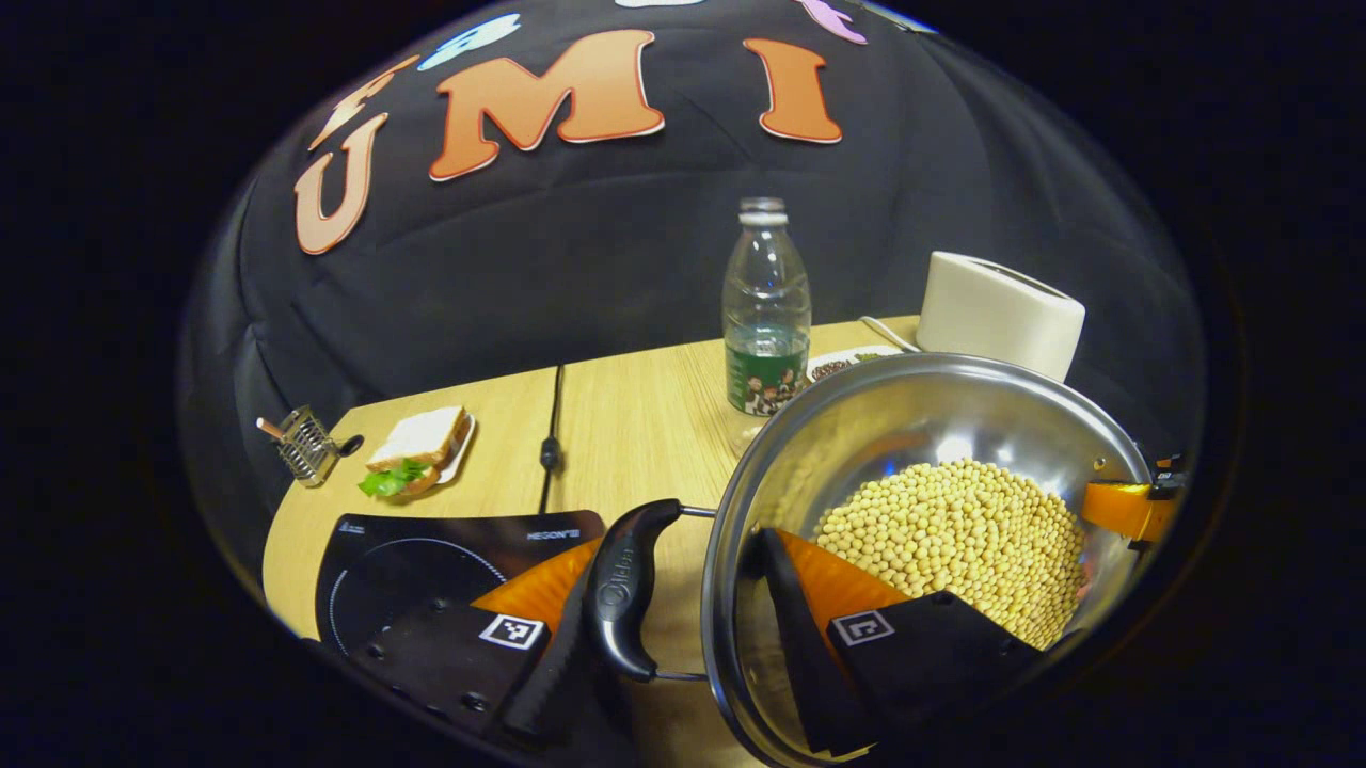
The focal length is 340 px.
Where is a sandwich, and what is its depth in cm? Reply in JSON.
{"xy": [422, 449], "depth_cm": 26.0}
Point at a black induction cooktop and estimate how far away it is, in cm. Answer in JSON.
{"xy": [427, 564], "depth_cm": 14.6}
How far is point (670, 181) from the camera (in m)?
0.377
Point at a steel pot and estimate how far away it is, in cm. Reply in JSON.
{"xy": [940, 404], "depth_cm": 17.0}
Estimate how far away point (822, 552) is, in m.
0.107
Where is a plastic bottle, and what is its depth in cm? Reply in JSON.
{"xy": [765, 320], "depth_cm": 20.3}
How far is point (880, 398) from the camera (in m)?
0.165
